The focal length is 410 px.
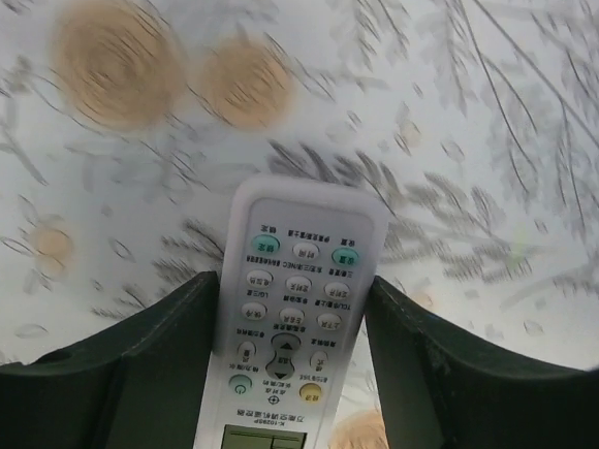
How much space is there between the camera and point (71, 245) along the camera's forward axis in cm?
14.3

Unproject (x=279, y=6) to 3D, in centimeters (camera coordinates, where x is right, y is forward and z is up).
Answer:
(-0.6, 12.4, 6.6)

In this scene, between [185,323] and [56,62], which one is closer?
[185,323]

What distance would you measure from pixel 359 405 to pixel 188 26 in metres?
0.159

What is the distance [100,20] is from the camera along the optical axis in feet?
0.401

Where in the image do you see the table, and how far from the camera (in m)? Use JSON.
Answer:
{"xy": [489, 137], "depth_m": 0.141}

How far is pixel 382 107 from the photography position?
136mm

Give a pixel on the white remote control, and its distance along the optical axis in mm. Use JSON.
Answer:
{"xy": [287, 395], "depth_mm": 138}

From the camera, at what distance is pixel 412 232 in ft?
0.492

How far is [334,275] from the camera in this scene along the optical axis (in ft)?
0.414

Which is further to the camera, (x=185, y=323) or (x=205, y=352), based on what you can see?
(x=205, y=352)

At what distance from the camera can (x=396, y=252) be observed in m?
0.152

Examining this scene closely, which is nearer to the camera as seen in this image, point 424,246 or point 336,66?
point 336,66

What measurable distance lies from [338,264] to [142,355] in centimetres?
6.6

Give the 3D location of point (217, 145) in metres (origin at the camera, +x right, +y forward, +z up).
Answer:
(-0.027, 0.136, 0.027)

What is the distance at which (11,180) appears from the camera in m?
0.135

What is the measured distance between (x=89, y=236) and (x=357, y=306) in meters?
0.097

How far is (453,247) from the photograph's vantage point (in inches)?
6.01

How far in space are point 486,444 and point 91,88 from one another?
0.139m
